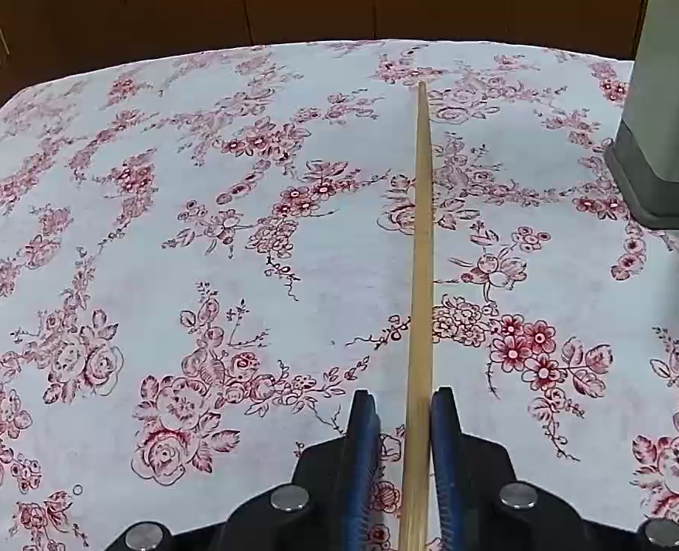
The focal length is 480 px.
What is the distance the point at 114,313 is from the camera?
0.167m

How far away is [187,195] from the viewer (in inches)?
8.15

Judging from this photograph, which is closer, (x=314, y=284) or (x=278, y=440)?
(x=278, y=440)

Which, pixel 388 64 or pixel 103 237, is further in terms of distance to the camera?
pixel 388 64

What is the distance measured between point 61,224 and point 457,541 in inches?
8.78

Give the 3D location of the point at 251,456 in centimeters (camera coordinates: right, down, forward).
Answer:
(-2.6, 5.0, 12.6)

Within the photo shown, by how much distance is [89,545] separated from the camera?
4.34 inches

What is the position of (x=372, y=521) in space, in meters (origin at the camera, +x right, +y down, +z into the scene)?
(0.007, 0.063, 0.111)

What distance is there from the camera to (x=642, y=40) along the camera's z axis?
0.147 meters

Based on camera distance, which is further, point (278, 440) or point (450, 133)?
point (450, 133)

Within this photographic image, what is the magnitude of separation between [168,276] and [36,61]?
1.666 meters

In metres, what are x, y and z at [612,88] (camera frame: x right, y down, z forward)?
(0.159, -0.114, 0.235)

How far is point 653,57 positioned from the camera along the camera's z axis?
0.461 feet

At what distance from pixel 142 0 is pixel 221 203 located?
1463 mm

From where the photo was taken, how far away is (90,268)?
0.606ft

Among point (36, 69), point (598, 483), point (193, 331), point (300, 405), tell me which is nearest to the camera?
point (598, 483)

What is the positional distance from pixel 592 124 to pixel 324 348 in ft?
0.590

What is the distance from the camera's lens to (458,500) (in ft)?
0.251

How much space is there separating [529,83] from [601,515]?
8.97 inches

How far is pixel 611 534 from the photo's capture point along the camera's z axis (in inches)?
2.61

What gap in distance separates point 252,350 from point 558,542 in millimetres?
109

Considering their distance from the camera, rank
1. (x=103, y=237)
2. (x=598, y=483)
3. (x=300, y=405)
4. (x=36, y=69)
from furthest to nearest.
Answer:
(x=36, y=69) > (x=103, y=237) > (x=300, y=405) > (x=598, y=483)

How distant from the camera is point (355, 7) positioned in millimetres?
1200
